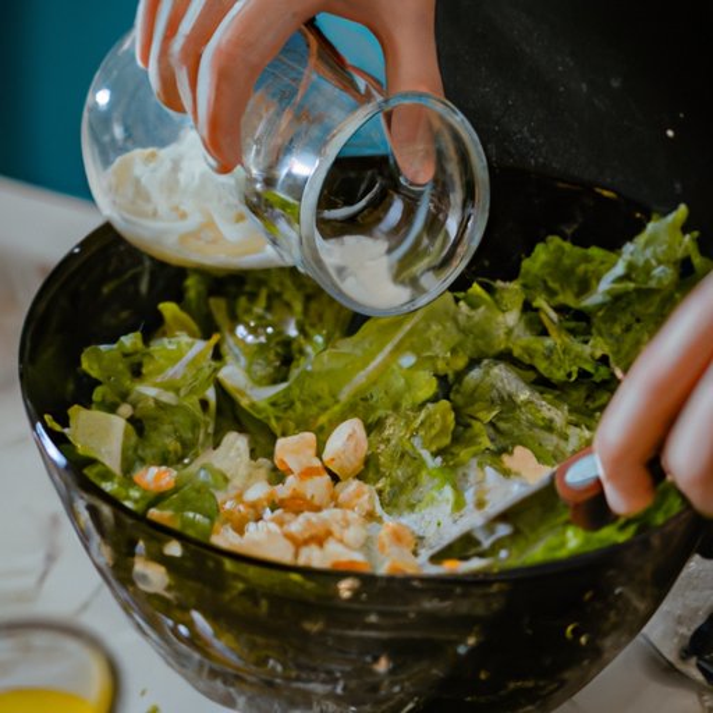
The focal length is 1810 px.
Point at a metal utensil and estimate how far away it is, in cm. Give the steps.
Position in the image: (535, 500)
Edge pixels: (429, 559), (655, 458)
Size in the image = sqrt((655 - 429)**2 + (559 - 458)**2) = 248 px
Real size ~ 8.0 cm
Depth = focal length * real size / size in the image = 1810 * 8.0 / 248 = 58.4 cm
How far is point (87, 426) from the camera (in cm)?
68.1
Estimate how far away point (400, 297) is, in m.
0.71
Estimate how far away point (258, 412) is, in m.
0.74
